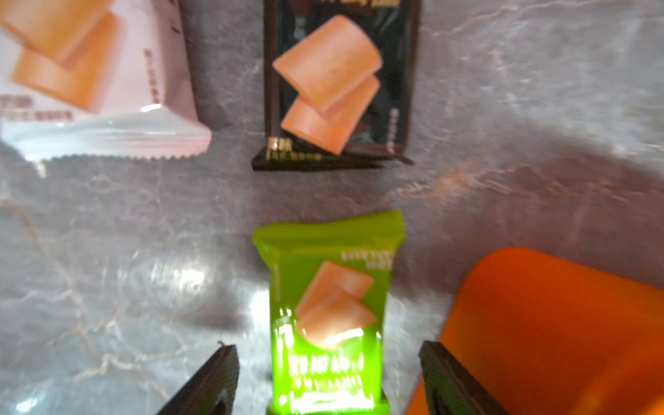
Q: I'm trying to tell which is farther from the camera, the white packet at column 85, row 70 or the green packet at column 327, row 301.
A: The green packet
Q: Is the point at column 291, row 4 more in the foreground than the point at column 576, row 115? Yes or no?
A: Yes
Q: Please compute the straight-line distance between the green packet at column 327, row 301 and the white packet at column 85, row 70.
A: About 3.7 in
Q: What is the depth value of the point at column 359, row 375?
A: About 4.0 in
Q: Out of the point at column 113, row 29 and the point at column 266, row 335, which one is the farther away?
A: The point at column 266, row 335
